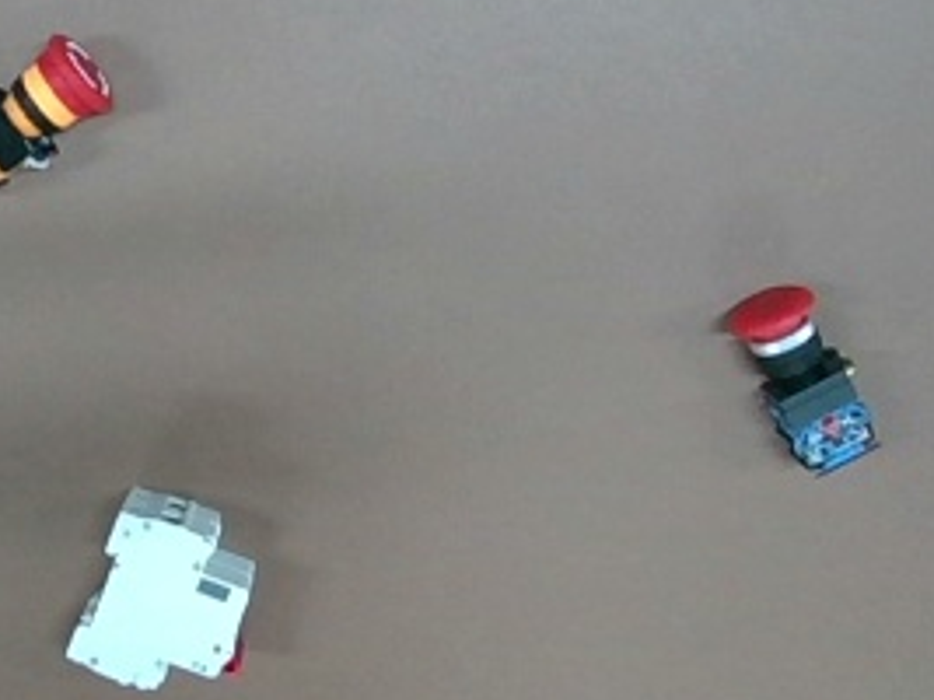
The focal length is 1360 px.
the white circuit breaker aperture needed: 2.4 inches
